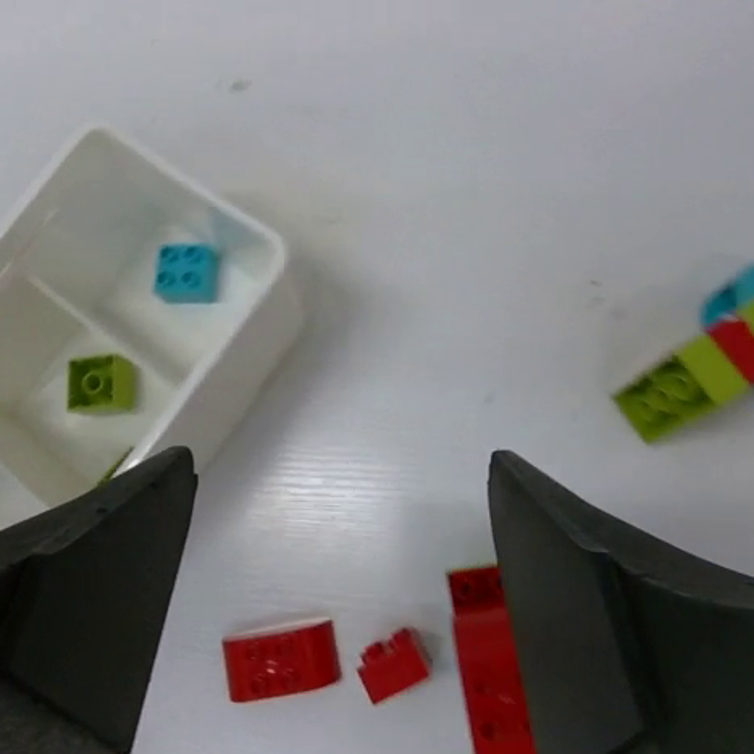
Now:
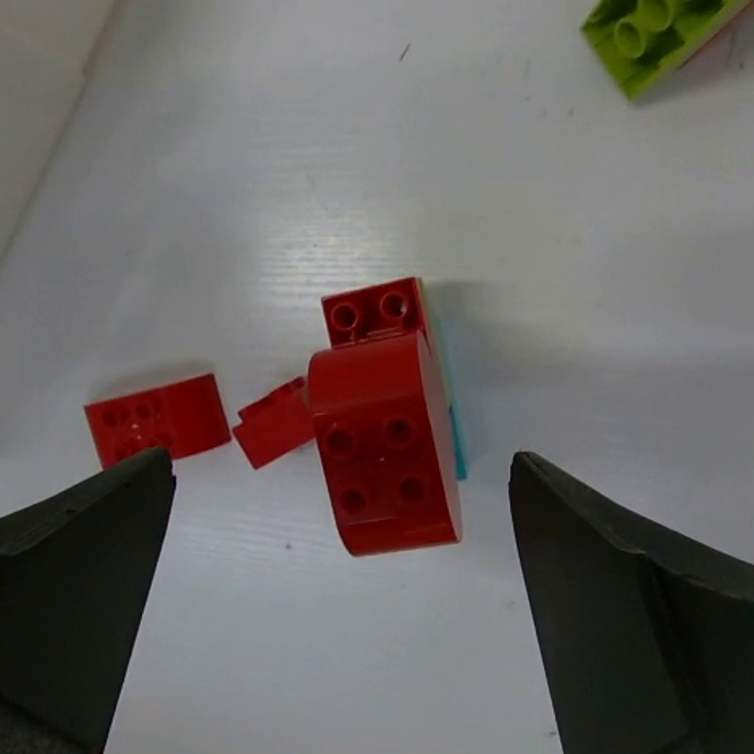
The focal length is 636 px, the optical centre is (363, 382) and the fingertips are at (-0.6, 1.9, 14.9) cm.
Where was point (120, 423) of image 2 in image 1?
[254, 658]
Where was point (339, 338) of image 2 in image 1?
[459, 604]
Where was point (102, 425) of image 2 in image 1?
[237, 657]
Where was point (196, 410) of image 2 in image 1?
[318, 651]
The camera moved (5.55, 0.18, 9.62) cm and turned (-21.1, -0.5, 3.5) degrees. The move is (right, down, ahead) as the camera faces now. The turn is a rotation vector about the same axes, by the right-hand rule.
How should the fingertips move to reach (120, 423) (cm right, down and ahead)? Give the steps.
Same point in image 1: (254, 658)
Lens distortion: small
Corrected for the turn = (254, 658) rotated by (21.1, 0.5, -3.5) degrees = (277, 413)
Shift in x = 277 - 120 = 157 px
Pixels from centre = 277 - 363 = -86 px
Depth = (focal length · move right - pixels from centre · move ahead) / shift = (636 · 5.55 - (-86) · 9.62) / 157 = (3529.8 - (-827.32)) / 157 = 4357.12 / 157 = 27.8 cm
Right of the camera = (x - centre x) · depth / focal length = (120 - 363) · 27.8 / 636 = -10.6 cm
Down from the camera = (y - centre y) · depth / focal length = (423 - 382) · 27.8 / 636 = 1.8 cm
Offset = (right, down, depth) - fingertips = (-10.6, 1.8, 27.8) - (-0.6, 1.9, 14.9) = (-10.0, -0.1, 12.9) cm
Between the fingers? no
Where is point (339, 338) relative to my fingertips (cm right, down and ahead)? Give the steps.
Same point in image 1: (459, 604)
Lens distortion: small
Corrected for the turn = (459, 604) rotated by (21.1, 0.5, -3.5) degrees = (465, 356)
Shift in x = 465 - 339 = 126 px
Pixels from centre = 465 - 363 = 102 px
Depth = (focal length · move right - pixels from centre · move ahead) / shift = (636 · 5.55 - 102 · 9.62) / 126 = (3529.8 - 981.24) / 126 = 2548.56 / 126 = 20.2 cm
Right of the camera = (x - centre x) · depth / focal length = (339 - 363) · 20.2 / 636 = -0.8 cm
Down from the camera = (y - centre y) · depth / focal length = (338 - 382) · 20.2 / 636 = -1.4 cm
Offset = (right, down, depth) - fingertips = (-0.8, -1.4, 20.2) - (-0.6, 1.9, 14.9) = (-0.2, -3.3, 5.3) cm
Between the fingers? no
